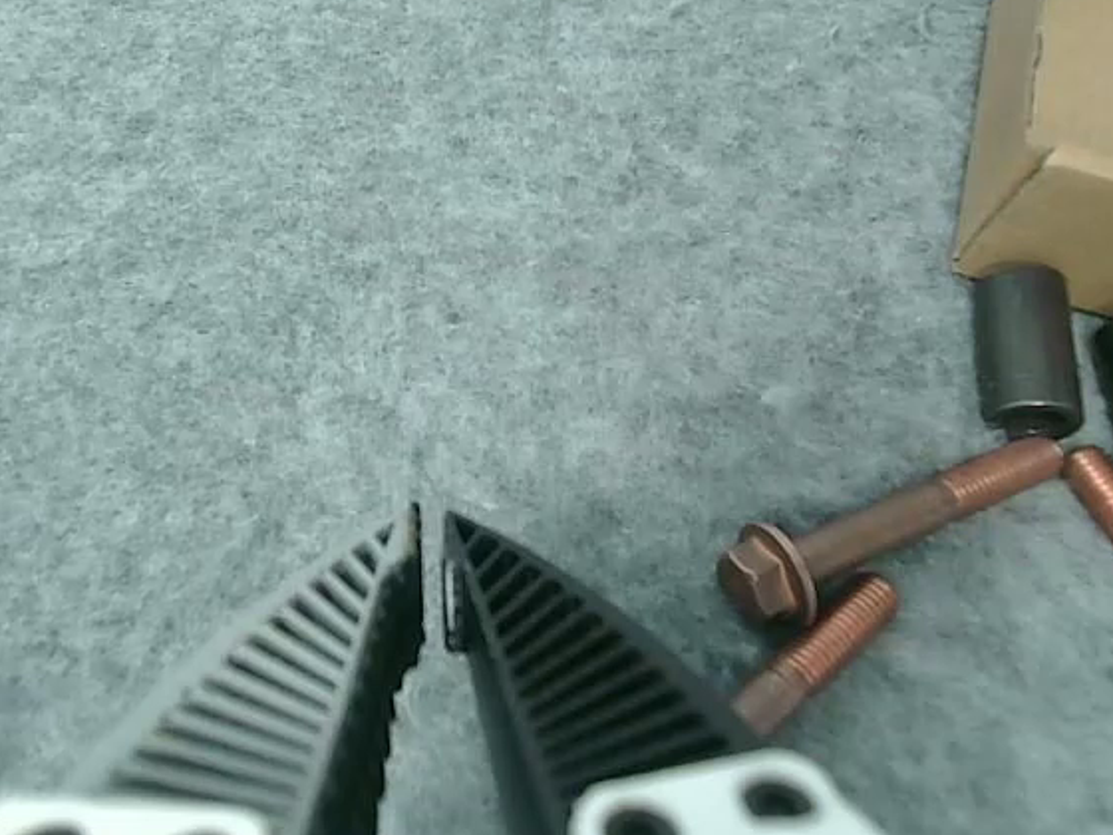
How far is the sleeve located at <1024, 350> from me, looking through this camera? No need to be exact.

17 centimetres

